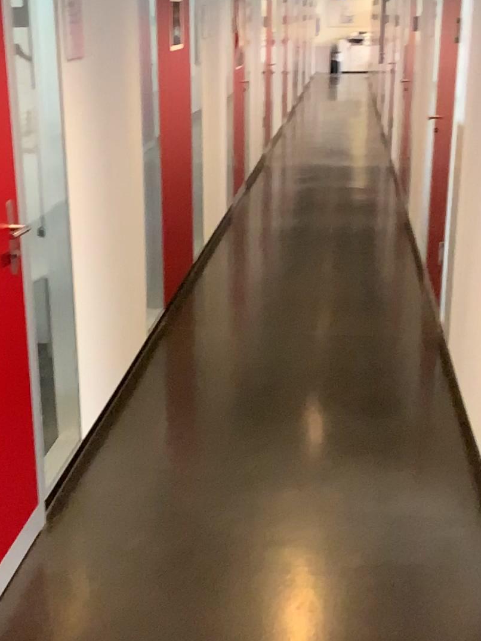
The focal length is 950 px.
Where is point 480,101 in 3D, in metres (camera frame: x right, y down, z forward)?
(0.87, -0.80, 3.48)

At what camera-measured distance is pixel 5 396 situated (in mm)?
2859

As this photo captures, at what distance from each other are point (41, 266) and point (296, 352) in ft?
6.60

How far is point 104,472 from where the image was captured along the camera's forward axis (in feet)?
11.8

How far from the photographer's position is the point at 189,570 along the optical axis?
116 inches

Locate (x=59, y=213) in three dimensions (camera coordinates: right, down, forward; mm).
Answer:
(-605, -360, 3179)

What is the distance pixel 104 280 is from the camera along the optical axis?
3.99 m

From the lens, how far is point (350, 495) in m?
3.42

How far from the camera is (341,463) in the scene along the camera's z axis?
366cm

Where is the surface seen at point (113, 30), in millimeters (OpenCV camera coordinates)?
(-521, -1193, 3881)

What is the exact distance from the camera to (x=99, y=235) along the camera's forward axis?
3.93 m

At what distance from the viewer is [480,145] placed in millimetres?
3470

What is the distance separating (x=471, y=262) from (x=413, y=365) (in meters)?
1.18

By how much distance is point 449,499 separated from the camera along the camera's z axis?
339 cm
